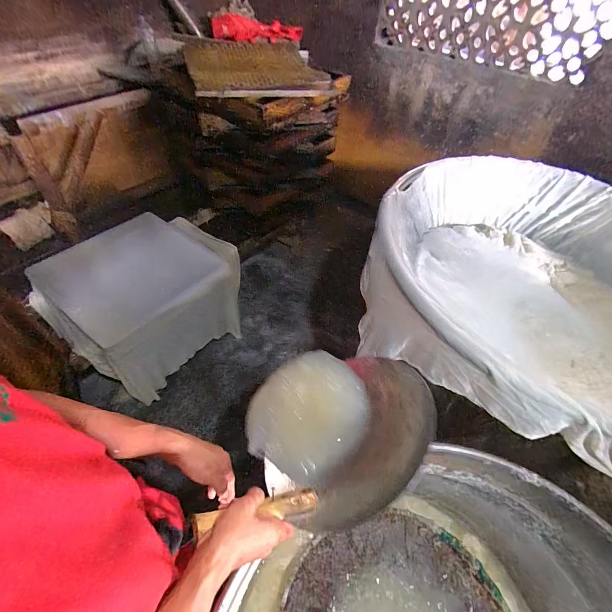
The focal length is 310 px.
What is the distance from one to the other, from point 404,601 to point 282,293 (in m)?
1.444

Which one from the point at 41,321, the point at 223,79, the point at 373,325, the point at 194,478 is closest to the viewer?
the point at 194,478

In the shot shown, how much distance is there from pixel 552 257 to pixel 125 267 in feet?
5.592

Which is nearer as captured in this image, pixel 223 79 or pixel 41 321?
pixel 223 79

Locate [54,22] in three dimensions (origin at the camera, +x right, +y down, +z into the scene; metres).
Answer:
(-1.151, -1.295, 1.404)

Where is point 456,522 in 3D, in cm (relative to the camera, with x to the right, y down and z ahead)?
(43.9, 63.1, 89.5)

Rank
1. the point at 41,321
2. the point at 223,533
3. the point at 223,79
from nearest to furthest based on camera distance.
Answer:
1. the point at 223,533
2. the point at 223,79
3. the point at 41,321

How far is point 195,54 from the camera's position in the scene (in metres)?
1.601

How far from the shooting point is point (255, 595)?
78.4 centimetres

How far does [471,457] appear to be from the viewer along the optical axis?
59.3 cm

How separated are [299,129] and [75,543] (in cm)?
130.4

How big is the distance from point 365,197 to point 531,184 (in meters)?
0.703

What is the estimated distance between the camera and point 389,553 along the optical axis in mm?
842

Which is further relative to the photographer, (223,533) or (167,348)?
(167,348)

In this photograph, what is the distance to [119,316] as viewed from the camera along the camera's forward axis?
4.606 ft

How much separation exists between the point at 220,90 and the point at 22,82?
106.8cm

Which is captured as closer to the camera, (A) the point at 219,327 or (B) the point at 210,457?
(B) the point at 210,457

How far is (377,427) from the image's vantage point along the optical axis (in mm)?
513

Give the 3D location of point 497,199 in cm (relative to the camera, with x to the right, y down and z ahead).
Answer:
(66.4, -37.1, 106.6)

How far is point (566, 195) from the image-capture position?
1.037m

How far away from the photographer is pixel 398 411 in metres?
0.504

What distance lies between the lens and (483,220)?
1071 mm

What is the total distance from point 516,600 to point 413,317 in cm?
79.5
